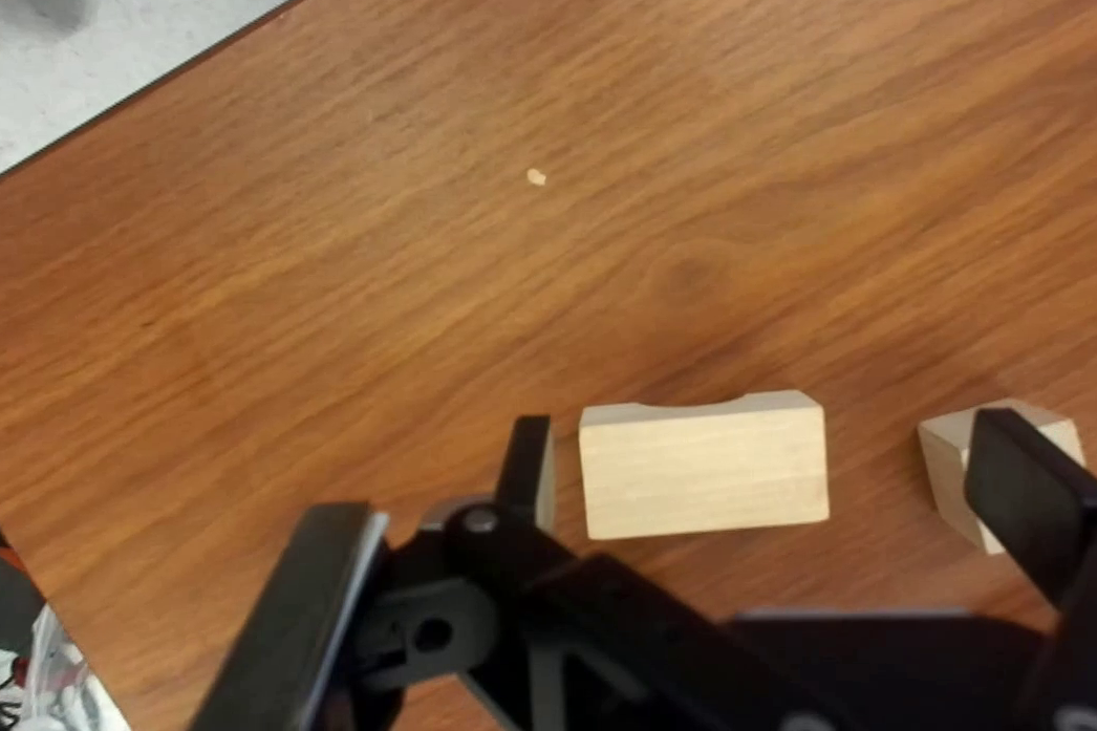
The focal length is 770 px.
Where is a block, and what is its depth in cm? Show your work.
Pixel: (697, 467)
Opposite edges: (583, 474), (825, 454)
Span in the image = sqrt((825 - 583)^2 + (474 - 454)^2) = 243 px
True span ≈ 6.0 cm
Depth = focal length * true span / span in the image = 770 * 6.0 / 243 = 19.0 cm
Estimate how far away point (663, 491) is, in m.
0.19
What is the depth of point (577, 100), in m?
0.21
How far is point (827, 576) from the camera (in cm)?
23.0
